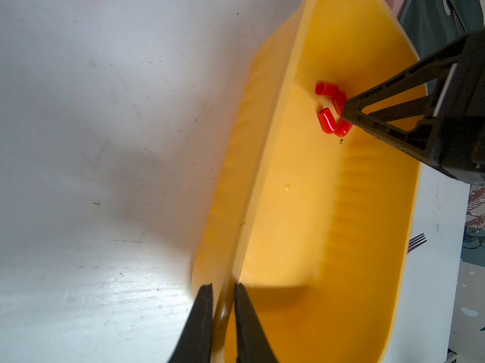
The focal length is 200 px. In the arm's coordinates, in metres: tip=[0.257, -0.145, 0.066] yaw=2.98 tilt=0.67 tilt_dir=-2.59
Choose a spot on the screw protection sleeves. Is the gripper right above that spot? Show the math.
Screw protection sleeves: at (327, 121)
Where the gripper would land: (182, 251)
Offset right in the picture ≈ 0.133 m
Offset up in the picture ≈ 0.094 m
Picture right, in the arm's axes = (cos(yaw), sin(yaw)) = (cos(2.98), sin(2.98)) = (-0.987, 0.161)
Picture up, in the arm's axes = (-sin(yaw), cos(yaw)) = (-0.161, -0.987)
Move = offset right × picture right + offset up × picture up = 0.133 × (-0.987, 0.161) + 0.094 × (-0.161, -0.987) = (-0.146, -0.071) m
New position = tip + move = (0.257, -0.145) + (-0.146, -0.071) = (0.111, -0.216) m
Length of the move = √((-0.146)² + (-0.071)²) = 0.162 m
Lined up (within 0.02 m)? 0.162 ≥ 0.02, so no
